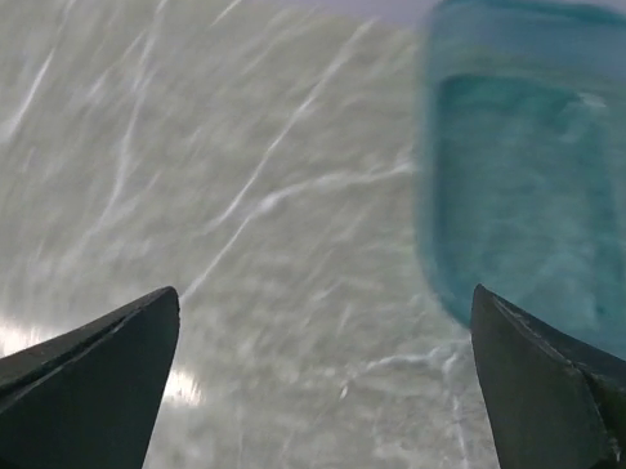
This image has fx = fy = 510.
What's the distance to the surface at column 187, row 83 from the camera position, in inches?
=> 21.3in
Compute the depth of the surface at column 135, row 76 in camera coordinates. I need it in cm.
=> 54.1cm
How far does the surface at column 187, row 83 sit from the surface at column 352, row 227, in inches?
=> 9.4in
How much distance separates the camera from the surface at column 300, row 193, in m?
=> 0.486m
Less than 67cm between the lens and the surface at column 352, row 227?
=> yes
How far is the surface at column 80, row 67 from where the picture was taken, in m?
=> 0.543m
